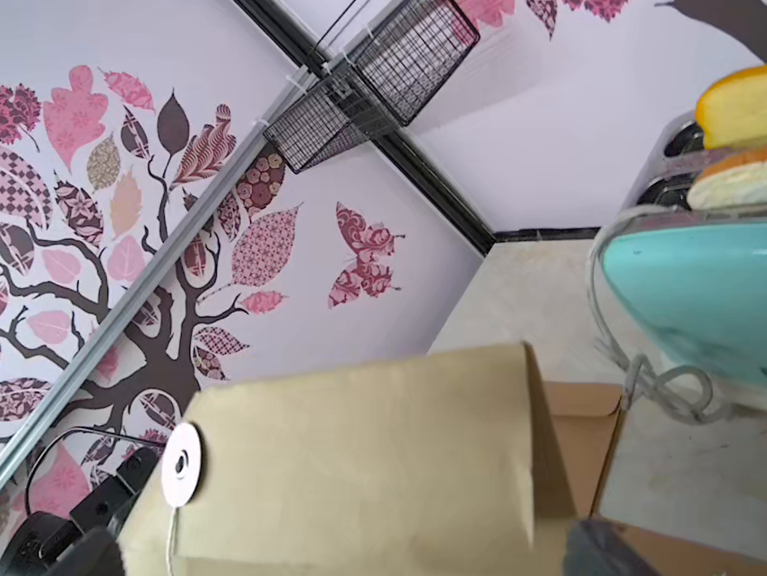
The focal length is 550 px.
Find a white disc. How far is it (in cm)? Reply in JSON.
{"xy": [184, 445], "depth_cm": 18.7}
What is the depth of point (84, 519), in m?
0.280
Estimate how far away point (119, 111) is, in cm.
85.1
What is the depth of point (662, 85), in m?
0.587
